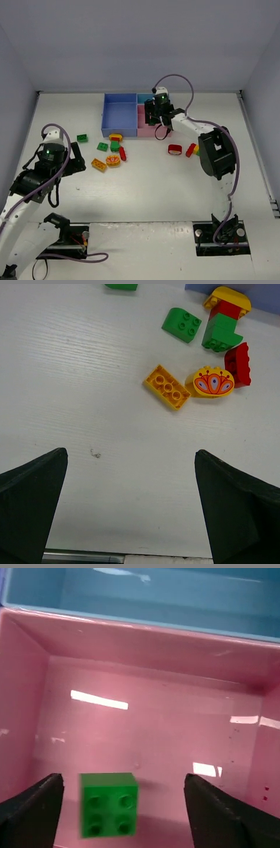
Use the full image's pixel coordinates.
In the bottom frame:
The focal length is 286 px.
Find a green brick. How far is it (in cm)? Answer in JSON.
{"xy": [109, 813], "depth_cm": 18.1}
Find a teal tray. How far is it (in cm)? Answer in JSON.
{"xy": [183, 604], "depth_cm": 20.4}
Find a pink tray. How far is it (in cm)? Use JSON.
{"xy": [183, 712], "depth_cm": 20.4}
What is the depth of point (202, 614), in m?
0.202
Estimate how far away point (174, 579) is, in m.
0.204
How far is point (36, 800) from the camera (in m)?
0.108
